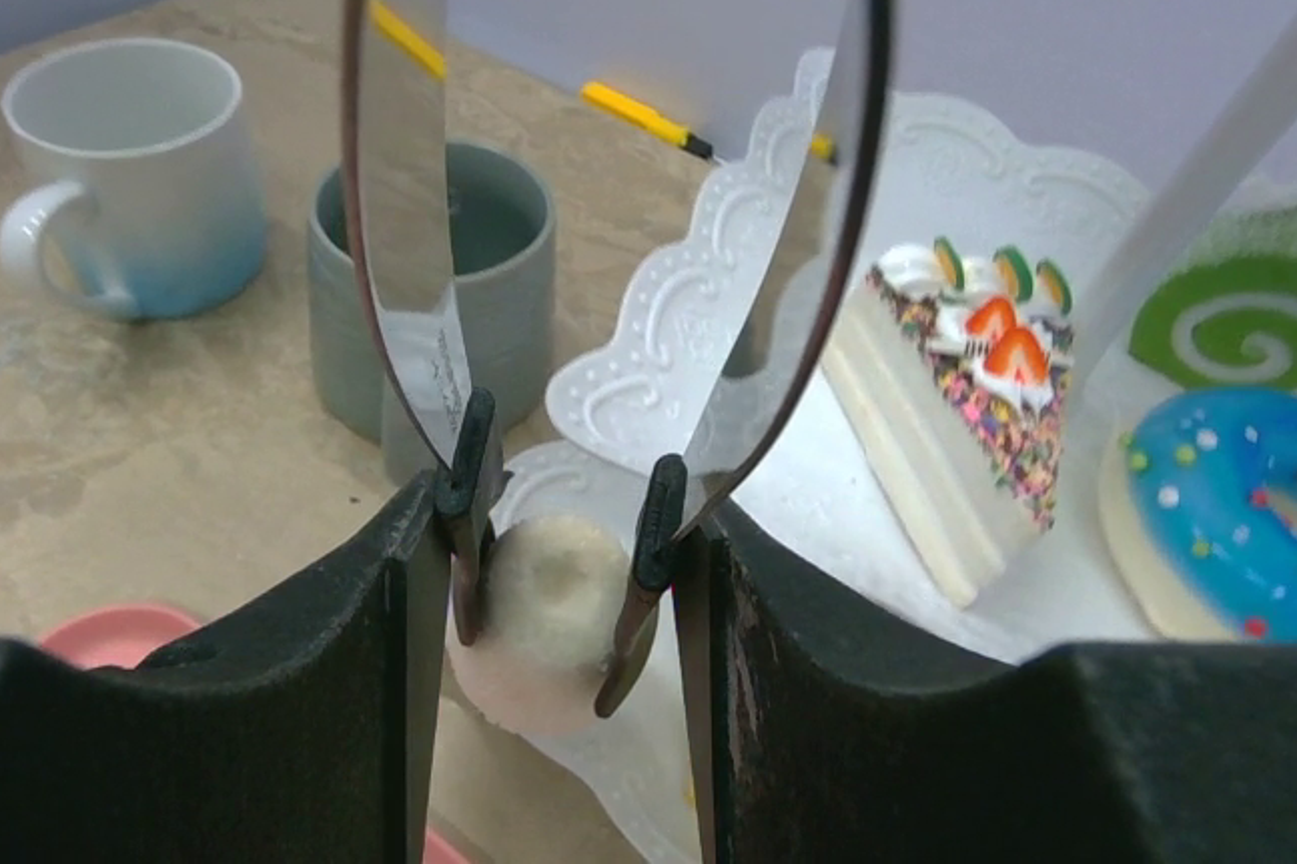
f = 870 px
Quick question, how long is the white mug?
A) 1 inch
B) 3 inches
C) 2 inches
D) 5 inches
=> D)
What's the straight distance from the blue donut at (1237, 448) over to the white mug at (121, 107)?
A) 9 inches
B) 16 inches
=> B)
Given the white mug and the blue donut, return the one farther from the camera.
A) the blue donut
B) the white mug
=> B)
